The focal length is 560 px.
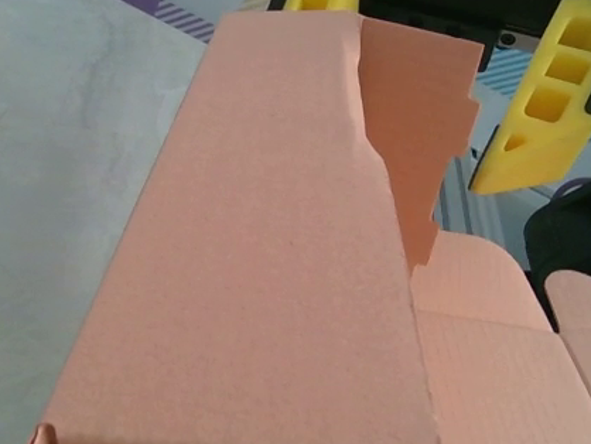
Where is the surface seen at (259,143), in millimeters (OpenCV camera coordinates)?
(-6, -13, 96)

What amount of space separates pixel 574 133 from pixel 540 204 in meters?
0.59

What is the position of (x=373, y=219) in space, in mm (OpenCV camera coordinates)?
(11, 0, 81)

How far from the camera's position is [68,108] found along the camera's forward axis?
1.412ft

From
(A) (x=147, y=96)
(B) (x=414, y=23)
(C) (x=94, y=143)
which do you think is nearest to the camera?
(B) (x=414, y=23)

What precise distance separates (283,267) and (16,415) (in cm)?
25.8

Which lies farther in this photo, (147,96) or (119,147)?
(147,96)

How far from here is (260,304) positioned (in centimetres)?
6.5

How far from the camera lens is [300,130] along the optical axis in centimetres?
10.1

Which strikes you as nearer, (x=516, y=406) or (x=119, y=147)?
(x=516, y=406)

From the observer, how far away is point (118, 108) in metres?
0.46

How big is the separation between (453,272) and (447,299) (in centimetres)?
1.6

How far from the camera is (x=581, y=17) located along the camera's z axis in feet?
0.60

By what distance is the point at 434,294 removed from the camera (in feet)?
0.70

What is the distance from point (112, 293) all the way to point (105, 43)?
0.51 m

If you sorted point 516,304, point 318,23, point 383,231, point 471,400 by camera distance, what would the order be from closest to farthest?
point 383,231
point 318,23
point 471,400
point 516,304

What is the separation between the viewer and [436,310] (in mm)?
207

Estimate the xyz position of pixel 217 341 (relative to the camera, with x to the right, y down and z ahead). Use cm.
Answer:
(-0.9, 1.3, 6.0)

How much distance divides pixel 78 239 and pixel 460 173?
471 mm

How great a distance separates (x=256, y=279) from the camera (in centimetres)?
6.8

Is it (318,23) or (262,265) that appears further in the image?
(318,23)

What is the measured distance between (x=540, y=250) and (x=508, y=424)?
267 millimetres

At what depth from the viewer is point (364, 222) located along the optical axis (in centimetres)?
8.0
